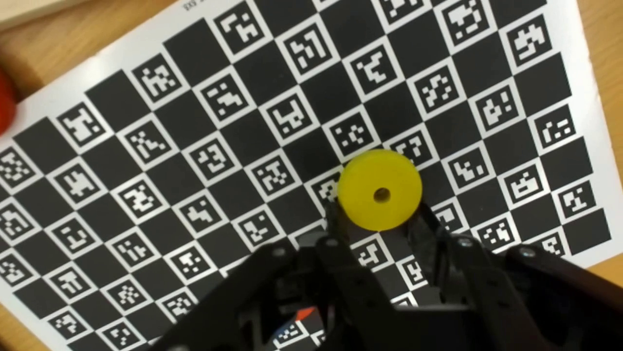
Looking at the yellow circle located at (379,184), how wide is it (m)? About 0.034 m across.
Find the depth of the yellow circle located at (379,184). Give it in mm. It's 149 mm away.
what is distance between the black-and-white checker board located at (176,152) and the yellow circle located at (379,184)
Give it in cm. approx 9.0 cm
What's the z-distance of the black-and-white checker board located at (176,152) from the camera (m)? I'd estimate 0.158 m.
